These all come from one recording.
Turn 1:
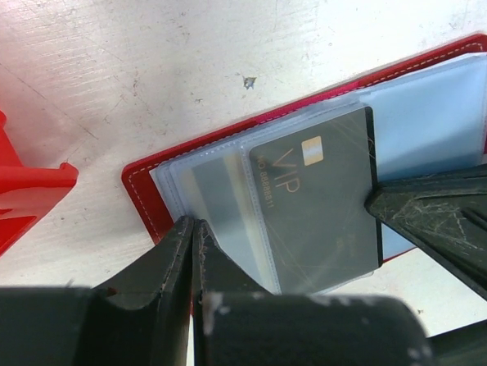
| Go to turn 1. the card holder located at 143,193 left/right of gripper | left |
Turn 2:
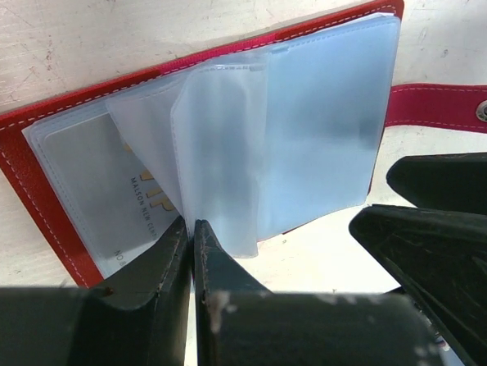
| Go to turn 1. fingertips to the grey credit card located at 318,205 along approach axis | 0.012 m |
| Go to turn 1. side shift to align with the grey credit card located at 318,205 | right by 0.056 m |
